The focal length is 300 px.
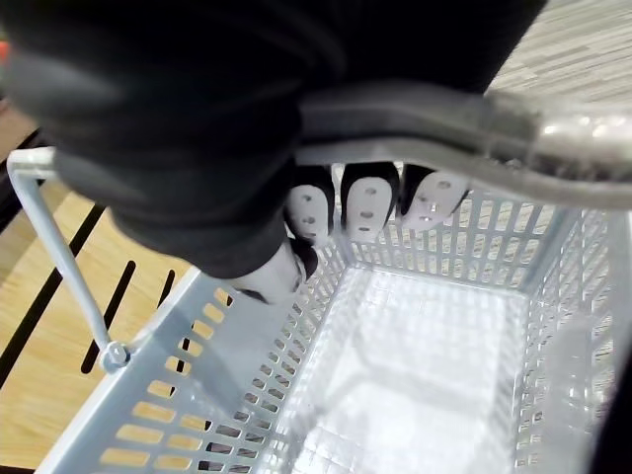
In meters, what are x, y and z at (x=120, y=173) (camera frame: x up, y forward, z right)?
(0.014, 0.054, -0.034)

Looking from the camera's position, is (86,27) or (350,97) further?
(350,97)

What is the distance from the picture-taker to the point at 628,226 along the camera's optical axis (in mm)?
140

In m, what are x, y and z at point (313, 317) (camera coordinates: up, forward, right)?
(-0.079, 0.342, 0.006)

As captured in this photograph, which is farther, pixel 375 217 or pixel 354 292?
pixel 354 292

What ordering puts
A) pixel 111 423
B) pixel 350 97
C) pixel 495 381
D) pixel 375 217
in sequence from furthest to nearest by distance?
pixel 495 381, pixel 111 423, pixel 375 217, pixel 350 97

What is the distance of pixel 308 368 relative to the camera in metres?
0.34

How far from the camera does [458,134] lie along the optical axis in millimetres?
61

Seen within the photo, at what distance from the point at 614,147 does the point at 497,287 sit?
31.4 centimetres

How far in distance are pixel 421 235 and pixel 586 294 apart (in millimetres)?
151

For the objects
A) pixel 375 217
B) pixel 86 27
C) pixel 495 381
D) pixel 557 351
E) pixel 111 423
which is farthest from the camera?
pixel 495 381

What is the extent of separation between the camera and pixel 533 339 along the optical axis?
10.47 inches

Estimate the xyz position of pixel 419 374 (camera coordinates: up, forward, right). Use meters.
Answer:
(-0.128, 0.302, 0.112)

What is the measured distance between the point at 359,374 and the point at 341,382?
0.02 m

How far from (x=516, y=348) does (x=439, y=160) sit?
30.6cm

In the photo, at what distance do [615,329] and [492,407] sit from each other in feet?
0.56

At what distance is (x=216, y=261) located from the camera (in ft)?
0.25

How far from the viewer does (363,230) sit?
108mm

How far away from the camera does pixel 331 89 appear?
62 mm

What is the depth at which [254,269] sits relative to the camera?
8.6 cm

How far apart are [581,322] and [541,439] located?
0.283 ft

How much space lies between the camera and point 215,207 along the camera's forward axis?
0.199ft

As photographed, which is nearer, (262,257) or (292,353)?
(262,257)
